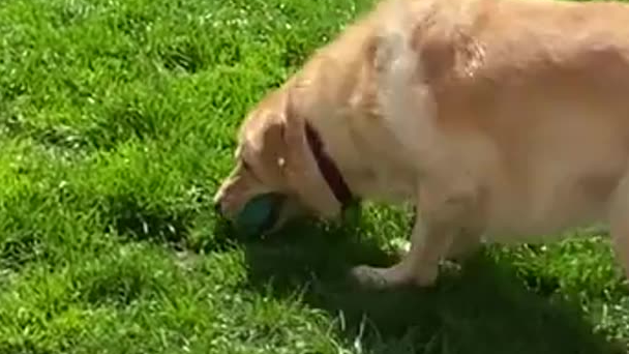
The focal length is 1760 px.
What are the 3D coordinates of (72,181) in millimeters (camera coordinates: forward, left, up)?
(4880, 667, -12)

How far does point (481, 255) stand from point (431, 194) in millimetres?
442

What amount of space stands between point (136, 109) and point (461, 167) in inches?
58.4

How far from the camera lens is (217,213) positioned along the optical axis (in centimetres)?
478

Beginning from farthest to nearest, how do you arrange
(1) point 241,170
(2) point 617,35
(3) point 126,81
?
(3) point 126,81 → (1) point 241,170 → (2) point 617,35

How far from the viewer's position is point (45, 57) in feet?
18.8

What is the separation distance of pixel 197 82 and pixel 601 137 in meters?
1.97

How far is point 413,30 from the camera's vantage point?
4285 mm

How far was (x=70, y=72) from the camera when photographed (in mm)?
5635

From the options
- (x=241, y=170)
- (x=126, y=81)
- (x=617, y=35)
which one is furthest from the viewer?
(x=126, y=81)

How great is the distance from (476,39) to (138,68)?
1.84 meters

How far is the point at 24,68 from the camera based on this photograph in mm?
5635

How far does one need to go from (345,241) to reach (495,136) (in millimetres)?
761

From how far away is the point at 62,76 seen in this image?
18.4 ft

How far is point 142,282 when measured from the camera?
14.6 ft

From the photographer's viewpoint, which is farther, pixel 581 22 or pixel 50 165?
pixel 50 165

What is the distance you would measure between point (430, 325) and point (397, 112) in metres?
0.53

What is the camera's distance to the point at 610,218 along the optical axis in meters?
4.01

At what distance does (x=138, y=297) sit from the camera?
4378 millimetres

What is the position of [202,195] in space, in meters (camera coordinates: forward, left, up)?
(4.90, 0.31, -0.05)

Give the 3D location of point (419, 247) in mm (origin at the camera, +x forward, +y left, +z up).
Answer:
(4416, -263, -178)

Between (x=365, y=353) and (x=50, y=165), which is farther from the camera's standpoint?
(x=50, y=165)

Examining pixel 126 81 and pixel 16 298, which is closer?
pixel 16 298
